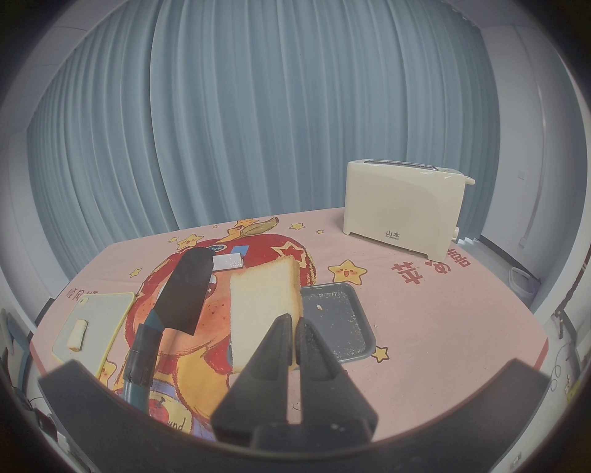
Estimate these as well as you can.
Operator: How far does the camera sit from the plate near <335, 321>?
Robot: 17.4 cm
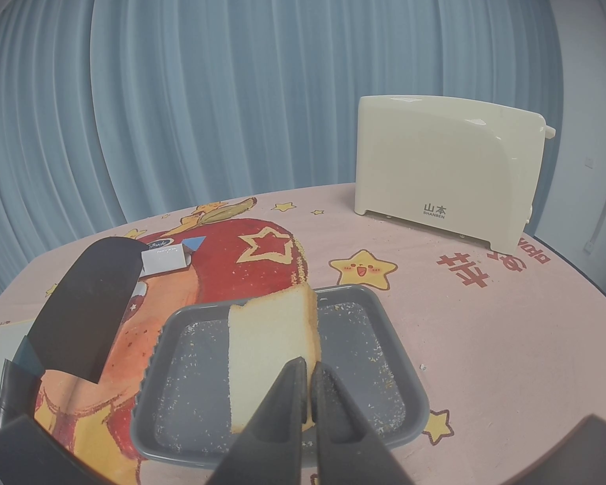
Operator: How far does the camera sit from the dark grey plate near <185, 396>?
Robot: 8.9 cm
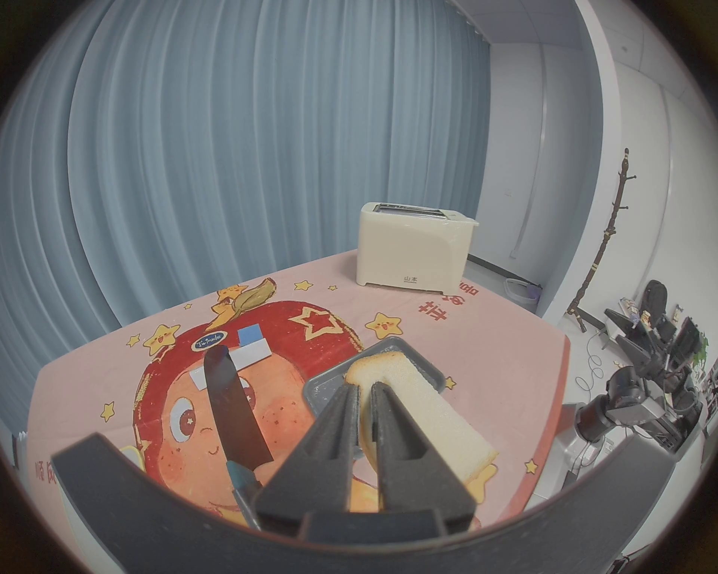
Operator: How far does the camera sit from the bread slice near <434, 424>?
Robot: 7.2 cm
